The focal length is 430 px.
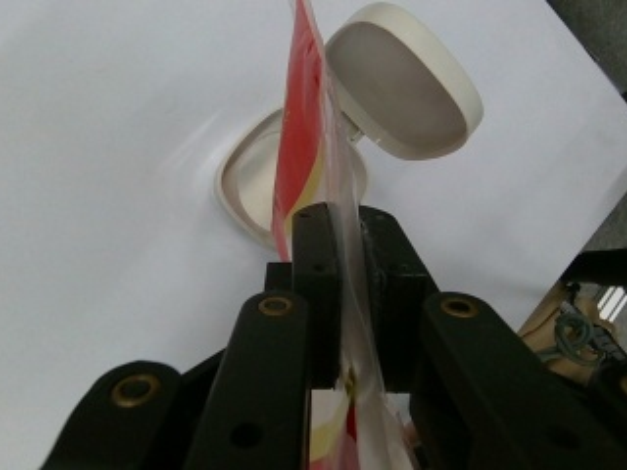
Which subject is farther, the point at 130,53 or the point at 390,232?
the point at 130,53

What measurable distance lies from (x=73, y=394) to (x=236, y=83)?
0.842ft

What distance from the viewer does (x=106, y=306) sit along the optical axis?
0.987 ft

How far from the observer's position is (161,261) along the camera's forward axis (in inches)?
12.17

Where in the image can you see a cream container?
(245,192)

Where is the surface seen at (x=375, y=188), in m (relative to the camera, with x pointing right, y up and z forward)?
(0.050, 0.037, 0.349)

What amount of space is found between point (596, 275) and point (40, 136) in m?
0.63

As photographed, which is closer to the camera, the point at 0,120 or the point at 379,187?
the point at 0,120

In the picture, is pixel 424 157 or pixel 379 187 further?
pixel 379 187

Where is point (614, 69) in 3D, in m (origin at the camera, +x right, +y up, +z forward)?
(0.838, 0.462, 1.209)

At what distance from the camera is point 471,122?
0.17 m

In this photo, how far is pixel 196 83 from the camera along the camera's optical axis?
0.31 metres

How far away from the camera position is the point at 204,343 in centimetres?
32.1

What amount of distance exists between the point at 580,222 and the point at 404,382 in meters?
0.40

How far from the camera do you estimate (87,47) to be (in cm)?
28.7

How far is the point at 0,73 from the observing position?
27.4 cm

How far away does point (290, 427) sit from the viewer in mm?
51

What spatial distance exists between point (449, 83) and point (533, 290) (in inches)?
11.83
